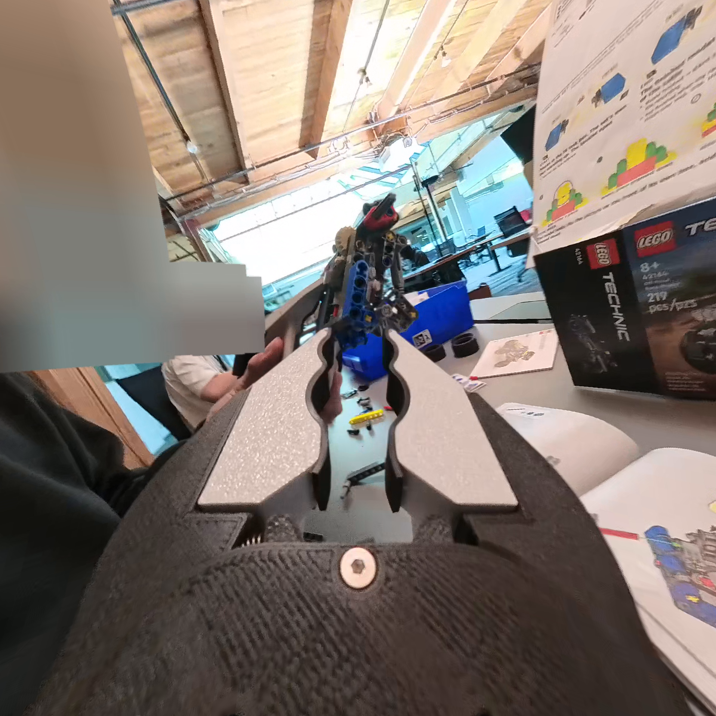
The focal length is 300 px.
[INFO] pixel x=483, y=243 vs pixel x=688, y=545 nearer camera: pixel x=688, y=545
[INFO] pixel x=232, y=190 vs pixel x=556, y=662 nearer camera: pixel x=556, y=662
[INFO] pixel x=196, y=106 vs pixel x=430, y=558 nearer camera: pixel x=430, y=558
